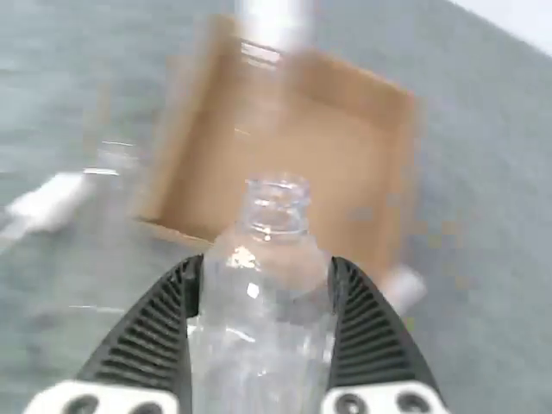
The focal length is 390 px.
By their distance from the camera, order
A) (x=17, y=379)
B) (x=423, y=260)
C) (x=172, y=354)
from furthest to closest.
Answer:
(x=423, y=260) → (x=17, y=379) → (x=172, y=354)

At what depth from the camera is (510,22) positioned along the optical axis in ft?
1.297

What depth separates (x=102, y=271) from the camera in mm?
257

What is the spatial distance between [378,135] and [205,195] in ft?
0.512

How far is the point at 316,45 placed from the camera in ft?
1.159

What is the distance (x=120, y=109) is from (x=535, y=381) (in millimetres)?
376

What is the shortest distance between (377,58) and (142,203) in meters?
0.247

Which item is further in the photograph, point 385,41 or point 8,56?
point 385,41

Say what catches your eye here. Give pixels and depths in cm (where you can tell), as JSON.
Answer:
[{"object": "clear bottle", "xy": [277, 216]}, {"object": "box", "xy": [361, 147], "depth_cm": 32.8}]

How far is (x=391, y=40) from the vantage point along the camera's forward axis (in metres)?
0.373

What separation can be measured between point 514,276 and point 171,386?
32.4cm

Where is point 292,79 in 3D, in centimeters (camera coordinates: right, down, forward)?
(0.8, -10.7, 32.4)

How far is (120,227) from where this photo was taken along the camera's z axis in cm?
26.7

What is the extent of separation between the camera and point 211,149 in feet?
0.983

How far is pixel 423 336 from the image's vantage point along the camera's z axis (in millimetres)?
289

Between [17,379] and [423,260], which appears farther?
[423,260]

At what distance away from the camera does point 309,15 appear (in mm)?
362

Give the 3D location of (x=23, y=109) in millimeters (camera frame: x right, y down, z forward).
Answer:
(-186, -70, 278)
